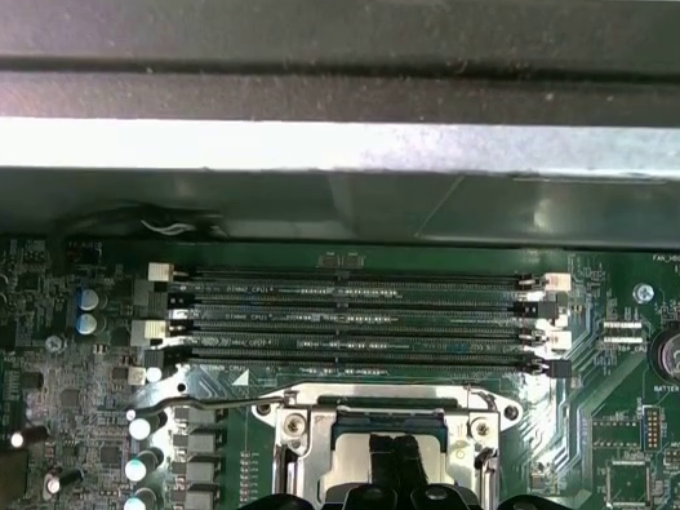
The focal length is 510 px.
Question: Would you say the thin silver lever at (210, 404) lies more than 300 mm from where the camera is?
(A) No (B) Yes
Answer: (A)

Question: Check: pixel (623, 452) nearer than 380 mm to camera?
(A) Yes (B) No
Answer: (A)

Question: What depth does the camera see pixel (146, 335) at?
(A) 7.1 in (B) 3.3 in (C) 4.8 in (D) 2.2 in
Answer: (A)

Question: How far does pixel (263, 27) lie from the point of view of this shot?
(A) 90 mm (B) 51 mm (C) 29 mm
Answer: (B)

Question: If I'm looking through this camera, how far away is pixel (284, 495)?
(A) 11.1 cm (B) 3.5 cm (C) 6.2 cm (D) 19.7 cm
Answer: (A)

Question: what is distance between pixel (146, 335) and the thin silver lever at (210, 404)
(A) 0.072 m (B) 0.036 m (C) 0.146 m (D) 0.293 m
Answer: (B)

